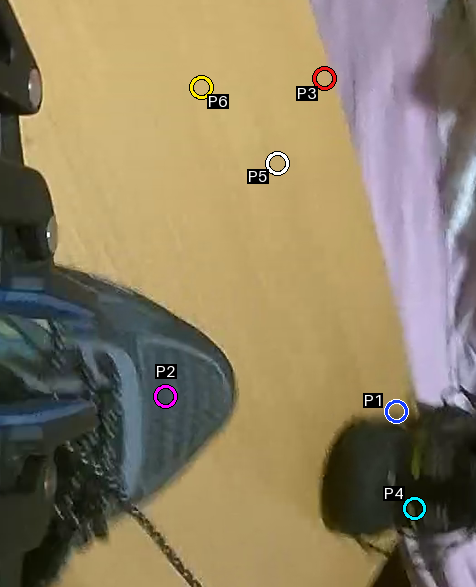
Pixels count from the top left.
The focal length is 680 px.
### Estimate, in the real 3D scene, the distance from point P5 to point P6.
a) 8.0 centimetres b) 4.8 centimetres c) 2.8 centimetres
a

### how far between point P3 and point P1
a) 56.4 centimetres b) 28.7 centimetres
b

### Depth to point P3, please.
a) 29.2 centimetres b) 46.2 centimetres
b

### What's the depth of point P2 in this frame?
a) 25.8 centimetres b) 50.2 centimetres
a

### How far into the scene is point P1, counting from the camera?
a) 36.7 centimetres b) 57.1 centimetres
b

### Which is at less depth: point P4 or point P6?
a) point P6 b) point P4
a

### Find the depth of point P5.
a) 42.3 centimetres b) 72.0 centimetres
a

